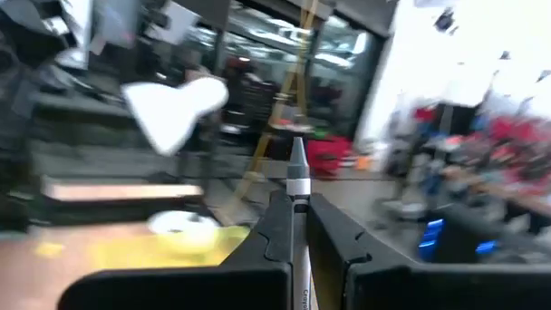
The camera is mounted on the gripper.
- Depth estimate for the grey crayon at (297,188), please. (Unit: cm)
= 10
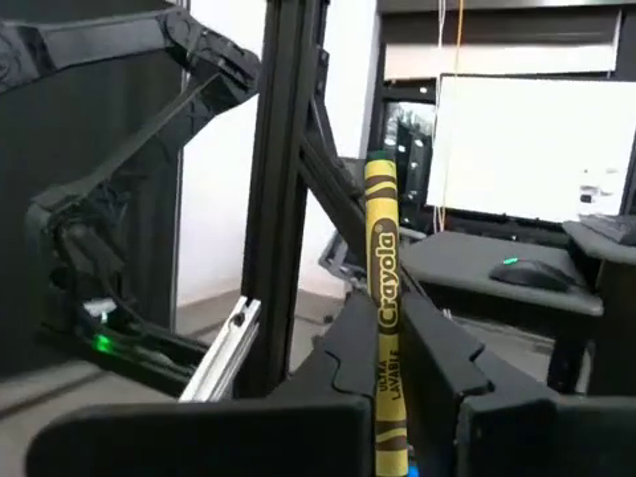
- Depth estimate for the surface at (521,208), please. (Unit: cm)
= 261
